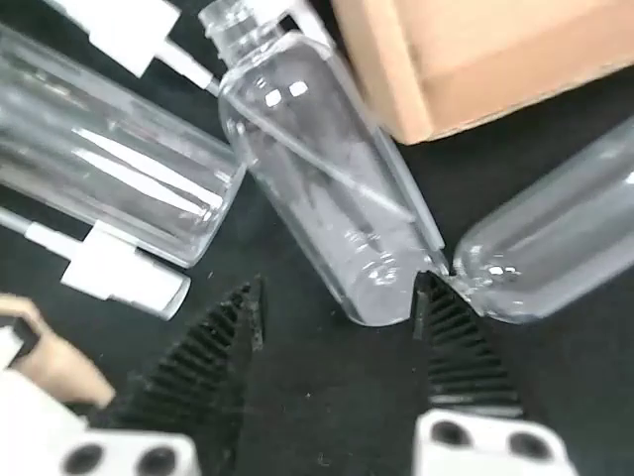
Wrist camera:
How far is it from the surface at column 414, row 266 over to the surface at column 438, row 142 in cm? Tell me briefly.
Around 4.7 centimetres, point to point.
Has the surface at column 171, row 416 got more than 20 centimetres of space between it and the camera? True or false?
false
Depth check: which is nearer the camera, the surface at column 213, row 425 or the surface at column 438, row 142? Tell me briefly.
It looks like the surface at column 213, row 425 is nearer.
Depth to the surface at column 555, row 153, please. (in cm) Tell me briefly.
Depth: 17.3 centimetres.
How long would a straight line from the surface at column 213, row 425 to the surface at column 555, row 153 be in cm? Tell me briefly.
approx 15.7 centimetres
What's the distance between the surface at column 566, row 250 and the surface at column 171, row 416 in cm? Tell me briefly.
14.2 centimetres
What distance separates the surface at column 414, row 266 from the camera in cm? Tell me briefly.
It's roughly 16.2 centimetres from the lens.
